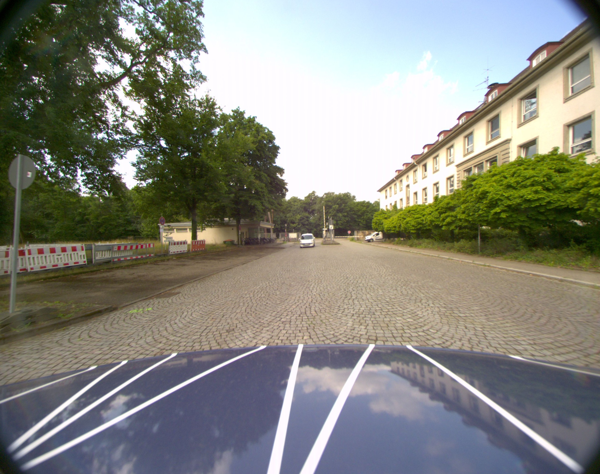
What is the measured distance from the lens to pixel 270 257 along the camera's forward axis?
17.4 meters

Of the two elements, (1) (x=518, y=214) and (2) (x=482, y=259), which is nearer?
(1) (x=518, y=214)

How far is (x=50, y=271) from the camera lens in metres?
9.04

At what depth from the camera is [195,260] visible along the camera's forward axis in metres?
14.8

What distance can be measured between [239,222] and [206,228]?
5.95 meters

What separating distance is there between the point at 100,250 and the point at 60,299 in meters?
6.27

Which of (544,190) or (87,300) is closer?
(87,300)

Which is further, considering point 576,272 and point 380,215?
point 380,215

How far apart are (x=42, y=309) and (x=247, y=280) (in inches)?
208

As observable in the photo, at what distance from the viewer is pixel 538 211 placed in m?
9.08

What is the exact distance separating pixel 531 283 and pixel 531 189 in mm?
4931

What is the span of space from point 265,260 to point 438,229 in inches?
550

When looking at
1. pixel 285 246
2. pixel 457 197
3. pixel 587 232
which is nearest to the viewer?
pixel 587 232

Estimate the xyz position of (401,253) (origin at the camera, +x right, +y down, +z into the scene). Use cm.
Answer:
(833, 119, 1747)

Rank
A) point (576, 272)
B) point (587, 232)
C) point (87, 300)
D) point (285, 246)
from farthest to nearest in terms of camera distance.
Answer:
point (285, 246) > point (587, 232) > point (576, 272) > point (87, 300)

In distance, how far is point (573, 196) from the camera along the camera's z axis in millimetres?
8524

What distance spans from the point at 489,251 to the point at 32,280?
68.8ft

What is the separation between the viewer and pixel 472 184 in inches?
464

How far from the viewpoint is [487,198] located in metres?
10.4

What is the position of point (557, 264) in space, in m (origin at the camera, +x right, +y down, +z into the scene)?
(10.36, 1.02, 8.50)

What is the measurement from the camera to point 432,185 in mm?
27713

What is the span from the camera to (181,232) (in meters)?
35.4

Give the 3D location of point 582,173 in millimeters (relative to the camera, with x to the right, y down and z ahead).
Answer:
(11894, -2784, 8900)
